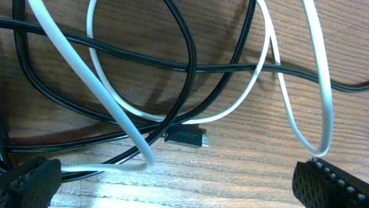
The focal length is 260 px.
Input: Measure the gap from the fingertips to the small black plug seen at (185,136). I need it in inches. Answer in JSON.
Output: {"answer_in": 1.8}
